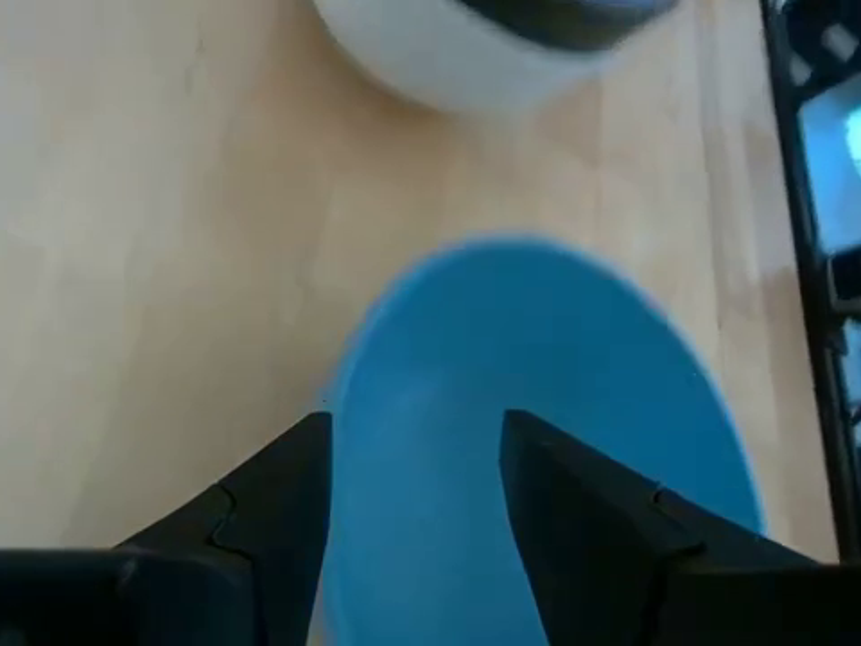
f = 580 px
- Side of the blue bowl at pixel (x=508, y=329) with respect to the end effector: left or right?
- right
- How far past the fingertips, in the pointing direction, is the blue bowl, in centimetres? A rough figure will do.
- 9 centimetres
